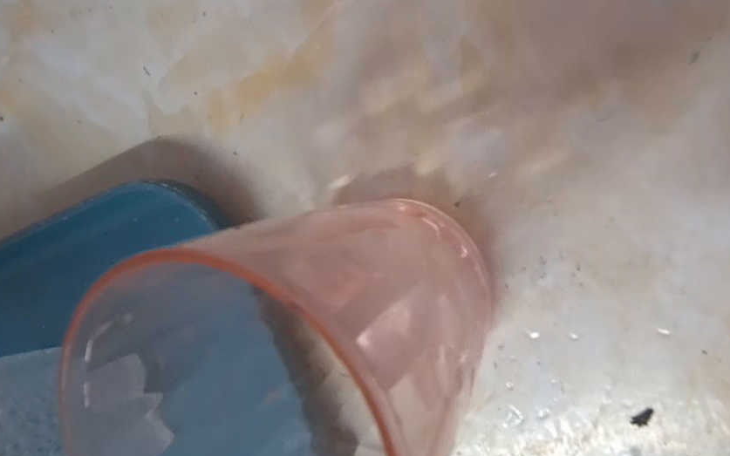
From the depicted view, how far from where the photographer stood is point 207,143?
20.1 cm

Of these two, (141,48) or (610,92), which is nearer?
(610,92)

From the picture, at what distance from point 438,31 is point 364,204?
49 mm

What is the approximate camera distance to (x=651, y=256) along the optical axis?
140 mm

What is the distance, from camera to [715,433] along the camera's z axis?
0.142 metres

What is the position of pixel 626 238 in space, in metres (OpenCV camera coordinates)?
(0.068, 0.003, 0.142)

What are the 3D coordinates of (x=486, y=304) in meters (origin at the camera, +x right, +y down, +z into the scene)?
(0.035, 0.020, 0.162)

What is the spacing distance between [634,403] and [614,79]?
0.082 m

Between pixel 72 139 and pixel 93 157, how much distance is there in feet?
0.033

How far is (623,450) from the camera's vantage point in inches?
6.13

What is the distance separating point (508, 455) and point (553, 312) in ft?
0.150

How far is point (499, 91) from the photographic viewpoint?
15.1cm

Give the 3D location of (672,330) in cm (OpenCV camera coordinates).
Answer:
(8.0, 2.5, 14.2)

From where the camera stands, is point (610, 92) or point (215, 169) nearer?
point (610, 92)

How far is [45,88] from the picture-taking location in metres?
0.230

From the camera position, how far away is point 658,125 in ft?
0.435

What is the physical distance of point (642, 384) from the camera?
14.9 cm

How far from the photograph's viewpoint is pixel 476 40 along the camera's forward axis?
0.494 ft

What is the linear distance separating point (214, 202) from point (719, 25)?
15.5cm

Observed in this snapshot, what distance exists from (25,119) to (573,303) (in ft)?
0.666
